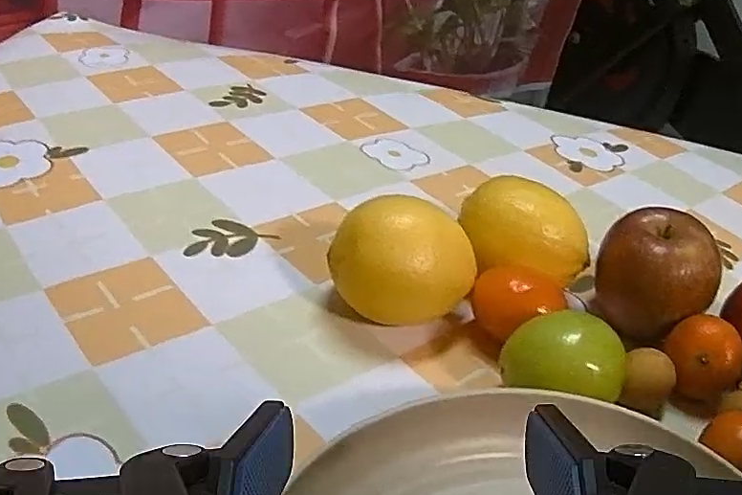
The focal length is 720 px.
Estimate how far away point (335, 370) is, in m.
0.29
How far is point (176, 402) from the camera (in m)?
0.25
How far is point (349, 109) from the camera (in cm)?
49.5
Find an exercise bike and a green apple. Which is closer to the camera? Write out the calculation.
Exercise bike: at (635, 67), depth ≈ 142.0 cm
Green apple: at (565, 352), depth ≈ 26.3 cm
Comparison: 26.3 < 142.0
Closer to the camera: green apple
